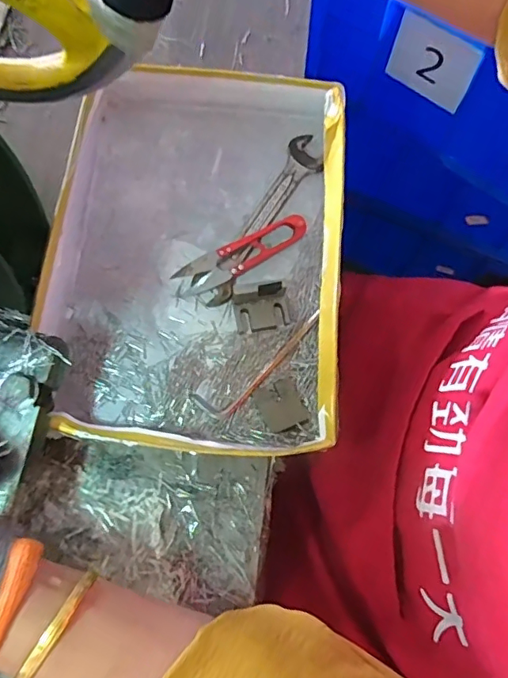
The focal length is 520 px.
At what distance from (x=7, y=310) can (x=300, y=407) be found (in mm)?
215

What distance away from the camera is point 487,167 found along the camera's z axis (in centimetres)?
66.9

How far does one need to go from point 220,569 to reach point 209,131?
0.360 m

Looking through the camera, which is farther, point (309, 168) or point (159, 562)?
point (309, 168)

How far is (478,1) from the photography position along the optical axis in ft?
0.824

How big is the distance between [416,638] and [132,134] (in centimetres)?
44.9

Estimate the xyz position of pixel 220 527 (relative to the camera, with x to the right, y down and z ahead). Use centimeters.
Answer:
(-2.4, 13.4, 37.3)

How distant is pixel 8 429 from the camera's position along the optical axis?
31.5cm

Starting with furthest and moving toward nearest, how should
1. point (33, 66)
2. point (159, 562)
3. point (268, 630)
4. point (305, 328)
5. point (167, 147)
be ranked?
point (167, 147) → point (305, 328) → point (159, 562) → point (33, 66) → point (268, 630)

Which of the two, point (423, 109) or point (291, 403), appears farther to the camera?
point (423, 109)

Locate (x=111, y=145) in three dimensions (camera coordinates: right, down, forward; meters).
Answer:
(-0.123, -0.168, 0.453)

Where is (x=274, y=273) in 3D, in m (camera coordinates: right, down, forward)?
(0.017, -0.054, 0.429)

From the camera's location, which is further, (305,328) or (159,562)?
(305,328)

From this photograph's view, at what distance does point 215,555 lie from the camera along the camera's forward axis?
36.6 cm

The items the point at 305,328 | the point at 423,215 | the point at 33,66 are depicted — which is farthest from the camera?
the point at 423,215

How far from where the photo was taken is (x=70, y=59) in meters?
0.309

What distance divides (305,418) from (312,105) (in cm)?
26.9

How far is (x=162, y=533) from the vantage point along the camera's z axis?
0.366 metres

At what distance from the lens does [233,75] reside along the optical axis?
0.435 metres

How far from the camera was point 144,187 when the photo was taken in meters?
0.446

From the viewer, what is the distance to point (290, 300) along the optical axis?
418 mm

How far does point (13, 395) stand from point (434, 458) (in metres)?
0.275

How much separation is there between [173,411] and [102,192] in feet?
0.647
